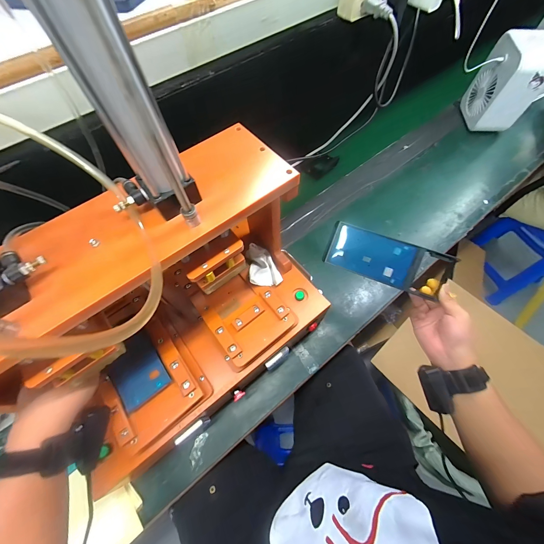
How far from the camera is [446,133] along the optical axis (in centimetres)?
84.7

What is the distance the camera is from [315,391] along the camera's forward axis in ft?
1.923

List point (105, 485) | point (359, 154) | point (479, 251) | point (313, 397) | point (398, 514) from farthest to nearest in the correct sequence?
point (479, 251)
point (359, 154)
point (313, 397)
point (105, 485)
point (398, 514)

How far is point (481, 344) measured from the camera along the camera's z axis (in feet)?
3.052

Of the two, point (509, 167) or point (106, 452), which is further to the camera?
point (509, 167)

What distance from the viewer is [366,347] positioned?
1003mm

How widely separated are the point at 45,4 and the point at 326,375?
62.2cm

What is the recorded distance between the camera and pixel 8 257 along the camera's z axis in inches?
8.64

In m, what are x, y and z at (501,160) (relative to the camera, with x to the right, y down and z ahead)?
(0.761, -0.370, 0.836)

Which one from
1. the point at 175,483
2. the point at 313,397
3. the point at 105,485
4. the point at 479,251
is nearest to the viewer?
the point at 105,485

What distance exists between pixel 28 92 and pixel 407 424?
1010 mm

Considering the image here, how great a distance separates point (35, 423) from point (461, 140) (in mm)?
1222

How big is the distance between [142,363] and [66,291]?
0.247 meters

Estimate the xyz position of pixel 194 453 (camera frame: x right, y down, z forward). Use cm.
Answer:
(-14.4, 33.6, 46.8)

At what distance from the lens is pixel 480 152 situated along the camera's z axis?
83.7 centimetres

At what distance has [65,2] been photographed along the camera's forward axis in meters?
0.130

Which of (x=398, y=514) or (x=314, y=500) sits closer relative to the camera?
(x=398, y=514)

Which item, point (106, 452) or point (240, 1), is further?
point (106, 452)

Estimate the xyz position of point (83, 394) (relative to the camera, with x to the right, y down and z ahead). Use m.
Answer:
(-0.234, 0.152, 0.314)

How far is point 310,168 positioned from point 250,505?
2.688 ft

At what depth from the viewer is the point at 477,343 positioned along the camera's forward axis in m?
0.933

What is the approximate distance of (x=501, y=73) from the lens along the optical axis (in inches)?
29.41

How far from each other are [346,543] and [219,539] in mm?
259
